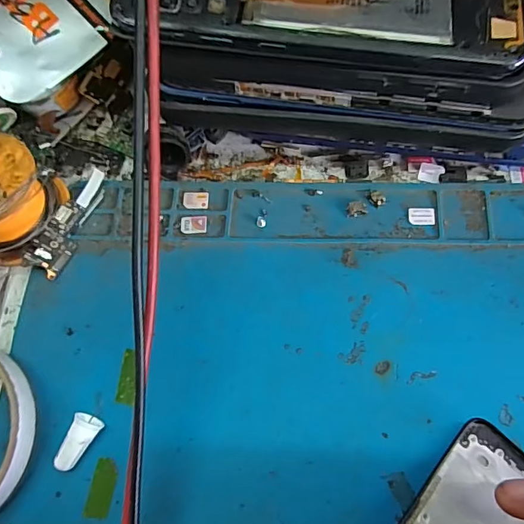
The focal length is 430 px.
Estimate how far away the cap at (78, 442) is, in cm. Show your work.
Endpoints: (91, 415), (64, 472)
Actual size ≈ 2.6 cm
Size in pixels = √((91 − 64)² + (472 − 415)²) = 63 px
Depth = focal length × actual size / size in pixels = 430 × 2.6 / 63 = 17.7 cm
